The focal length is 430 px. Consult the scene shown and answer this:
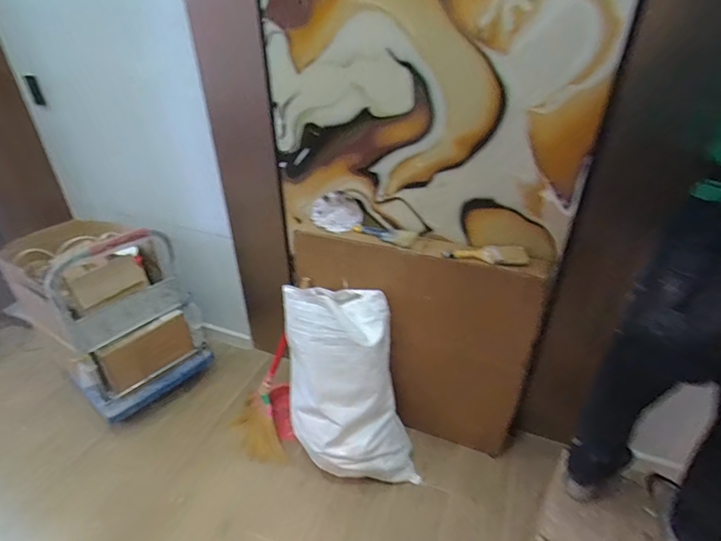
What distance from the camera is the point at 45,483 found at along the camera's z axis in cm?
154.0

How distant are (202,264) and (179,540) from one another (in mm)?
1068

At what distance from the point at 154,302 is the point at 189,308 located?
0.14 metres

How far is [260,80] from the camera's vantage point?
4.373 feet

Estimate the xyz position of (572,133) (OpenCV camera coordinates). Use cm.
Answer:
(50.2, -32.4, 100.8)

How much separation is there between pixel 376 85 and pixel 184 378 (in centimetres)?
141.3

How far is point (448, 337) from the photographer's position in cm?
153.6

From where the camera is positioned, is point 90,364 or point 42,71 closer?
point 90,364

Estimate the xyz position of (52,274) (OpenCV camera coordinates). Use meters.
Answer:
(-0.999, 0.014, 1.383)

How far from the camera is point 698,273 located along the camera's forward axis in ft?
2.50

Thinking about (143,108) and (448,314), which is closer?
(448,314)

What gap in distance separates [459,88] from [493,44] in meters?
0.13

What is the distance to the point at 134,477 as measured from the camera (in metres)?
1.57

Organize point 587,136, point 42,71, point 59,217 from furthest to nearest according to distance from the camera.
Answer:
1. point 59,217
2. point 42,71
3. point 587,136

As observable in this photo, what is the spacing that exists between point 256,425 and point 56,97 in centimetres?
162.4

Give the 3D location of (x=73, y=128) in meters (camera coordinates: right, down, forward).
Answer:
(-1.279, -0.631, 1.902)

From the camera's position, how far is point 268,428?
5.426ft

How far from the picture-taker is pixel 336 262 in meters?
1.52

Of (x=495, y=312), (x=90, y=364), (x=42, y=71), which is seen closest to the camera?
(x=495, y=312)

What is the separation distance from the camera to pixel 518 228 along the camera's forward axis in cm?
124.3

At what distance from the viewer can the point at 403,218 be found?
53.55 inches

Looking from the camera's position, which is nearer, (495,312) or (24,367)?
(495,312)

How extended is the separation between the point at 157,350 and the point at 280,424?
1.882 ft
